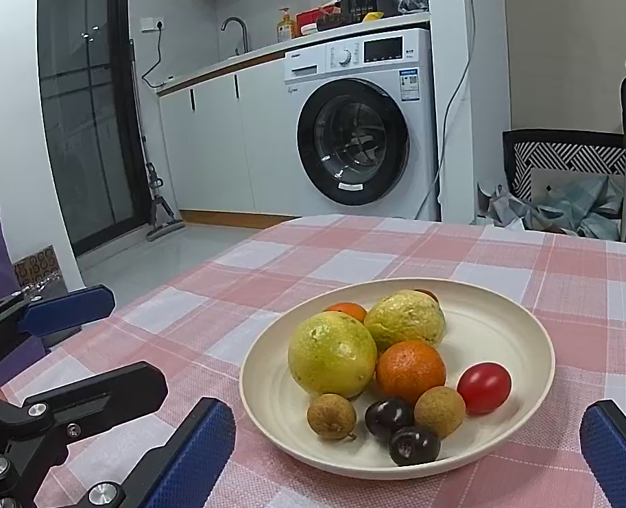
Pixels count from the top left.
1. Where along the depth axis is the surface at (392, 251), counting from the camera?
473mm.
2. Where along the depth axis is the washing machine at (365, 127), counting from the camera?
1706mm.
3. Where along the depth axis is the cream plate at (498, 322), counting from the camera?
278mm.
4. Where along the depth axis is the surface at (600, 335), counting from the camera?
256mm.
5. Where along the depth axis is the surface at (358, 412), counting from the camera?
233mm.
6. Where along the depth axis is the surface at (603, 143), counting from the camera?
1430mm.
